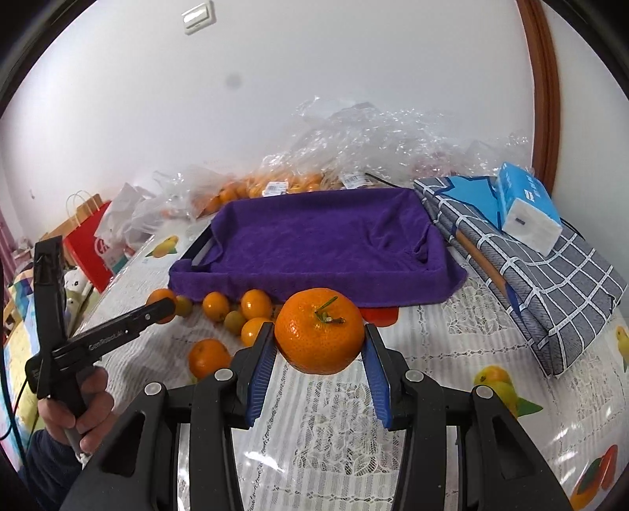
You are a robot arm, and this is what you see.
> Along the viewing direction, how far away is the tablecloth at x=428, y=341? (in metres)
0.193
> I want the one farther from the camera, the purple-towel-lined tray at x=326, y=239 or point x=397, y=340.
purple-towel-lined tray at x=326, y=239
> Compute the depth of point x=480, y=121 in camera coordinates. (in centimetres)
37.4
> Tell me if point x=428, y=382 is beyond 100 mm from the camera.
No.
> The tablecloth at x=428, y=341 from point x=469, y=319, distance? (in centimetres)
5.2
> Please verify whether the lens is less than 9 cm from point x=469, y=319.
No.
